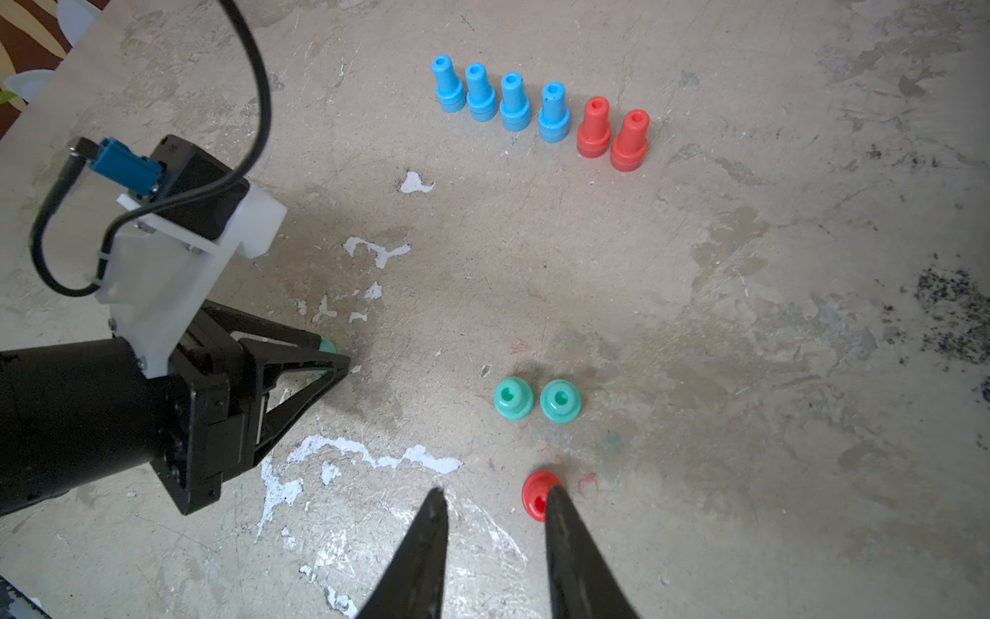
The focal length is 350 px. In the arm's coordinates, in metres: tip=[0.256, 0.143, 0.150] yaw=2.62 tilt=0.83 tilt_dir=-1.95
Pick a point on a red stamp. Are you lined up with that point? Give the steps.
Red stamp: pixel (536, 489)
Spot straight below the gripper: (528, 474)
Gap right in the image ≈ 0.006 m
Gap up in the image ≈ -0.006 m
Image right, in the arm's axes = (cos(yaw), sin(yaw)) = (cos(2.62), sin(2.62)) = (-0.867, 0.498)
Image up, in the arm's axes = (-sin(yaw), cos(yaw)) = (-0.498, -0.867)
Move = gap right × image right + gap up × image up = 0.006 × (-0.867, 0.498) + (-0.006) × (-0.498, -0.867) = (-0.002, 0.008) m
New position = tip + move = (0.256, 0.143) + (-0.002, 0.008) = (0.254, 0.151) m
Distance to move = √((-0.002)² + 0.008²) = 0.008 m
Lined up (within 0.02 m)? 0.008 < 0.02, so yes
